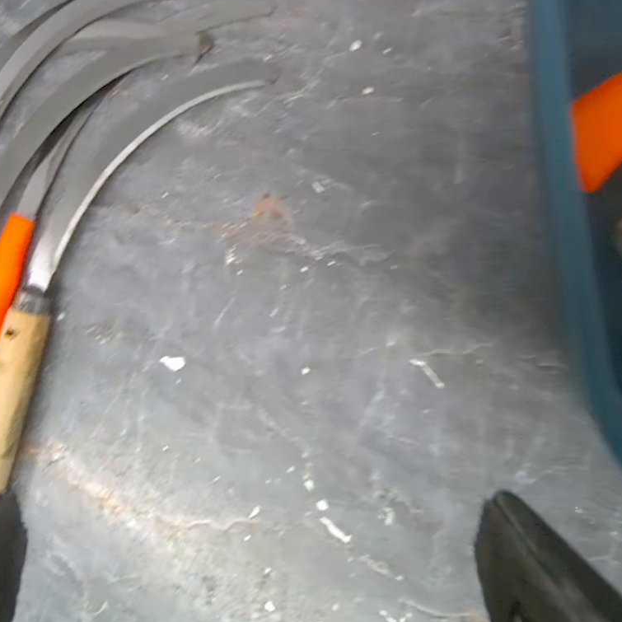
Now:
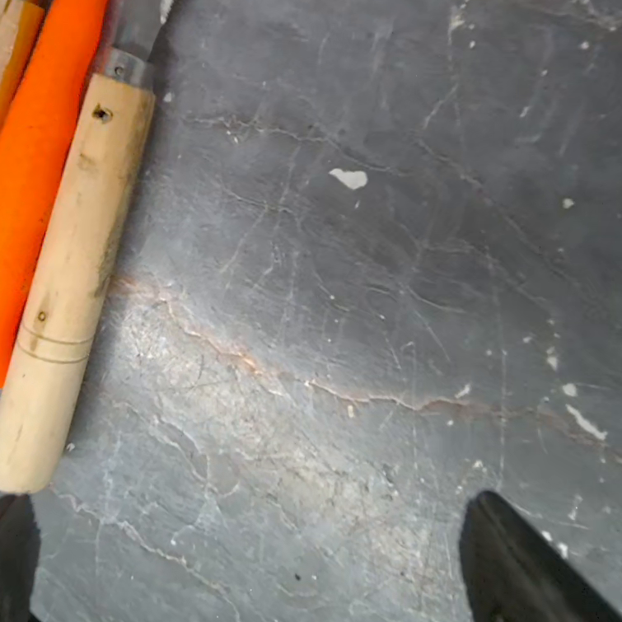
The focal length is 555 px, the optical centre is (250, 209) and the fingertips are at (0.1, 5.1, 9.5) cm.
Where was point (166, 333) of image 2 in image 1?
[56, 484]
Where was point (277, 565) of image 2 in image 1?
out of view
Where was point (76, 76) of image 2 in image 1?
[0, 308]
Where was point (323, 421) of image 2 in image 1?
[162, 545]
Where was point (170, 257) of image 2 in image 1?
[60, 427]
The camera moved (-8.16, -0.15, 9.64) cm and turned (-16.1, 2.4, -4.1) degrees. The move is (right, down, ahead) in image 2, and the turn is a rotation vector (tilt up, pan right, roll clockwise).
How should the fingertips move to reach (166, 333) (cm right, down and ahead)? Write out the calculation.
Same point in image 1: (56, 484)
Lens distortion: small
Without the rotation = (56, 484) rotated by (16.1, -2.4, 4.1) degrees = (35, 298)
Disparity in x = 35 − 166 = -131 px
Pixels from centre = 35 − 250 = -215 px
Depth = (focal length × move right − pixels from centre × move ahead) ÷ disparity = (555 × (-8.16) − (-215) × 9.64) ÷ (-131) = (-4528.8 − (-2072.6)) ÷ (-131) = -2456.2 ÷ (-131) = 18.7 cm
Right of the camera ≈ -2.8 cm
Down from the camera ≈ 3.9 cm
From the fingertips = (right, down, depth) − fingertips = (-2.8, 3.9, 18.7) − (0.1, 5.1, 9.5) = (-2.9, -1.2, 9.2) cm
Between the fingers? no
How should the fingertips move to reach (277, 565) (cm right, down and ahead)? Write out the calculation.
Same point in image 1: out of view, so can't triangulate
Depth ≈ 18.5 cm
Right of the camera ≈ 0.9 cm
Down from the camera ≈ 11.1 cm
From the fingertips = (right, down, depth) − fingertips = (0.9, 11.1, 18.5) − (0.1, 5.1, 9.5) = (0.8, 6.0, 9.0) cm
Between the fingers? no
